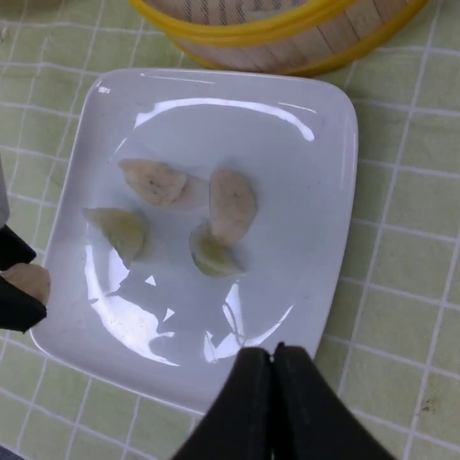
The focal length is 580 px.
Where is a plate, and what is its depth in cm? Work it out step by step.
Location: (316, 160)
Opposite edges: (159, 399), (238, 73)
Span in the image = sqrt((238 - 159)**2 + (399 - 73)**2) = 335 px
Physical span ~ 23.7 cm
Distance from the camera = focal length * physical span / span in the image = 580 * 23.7 / 335 = 41.0 cm
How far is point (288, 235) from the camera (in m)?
0.395
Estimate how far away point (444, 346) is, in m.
0.348
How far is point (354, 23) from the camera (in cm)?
36.8
